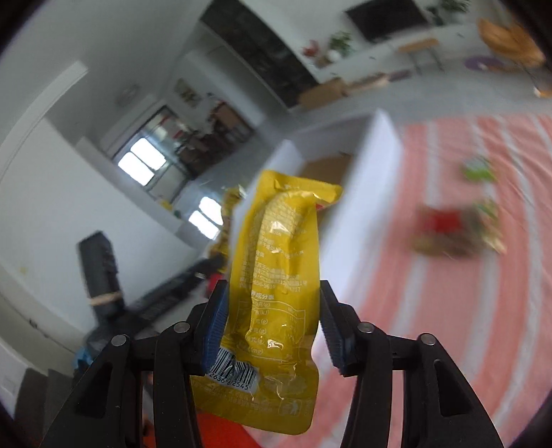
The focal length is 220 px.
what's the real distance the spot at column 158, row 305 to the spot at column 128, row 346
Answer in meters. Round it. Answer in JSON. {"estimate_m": 0.09}
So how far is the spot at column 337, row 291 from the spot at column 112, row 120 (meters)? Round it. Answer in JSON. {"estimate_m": 5.37}
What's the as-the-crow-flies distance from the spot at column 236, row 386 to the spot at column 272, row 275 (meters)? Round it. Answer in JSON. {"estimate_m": 0.06}
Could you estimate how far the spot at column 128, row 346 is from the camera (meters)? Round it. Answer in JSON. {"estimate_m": 0.06}
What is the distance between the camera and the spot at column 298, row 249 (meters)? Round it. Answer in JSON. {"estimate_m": 0.12}
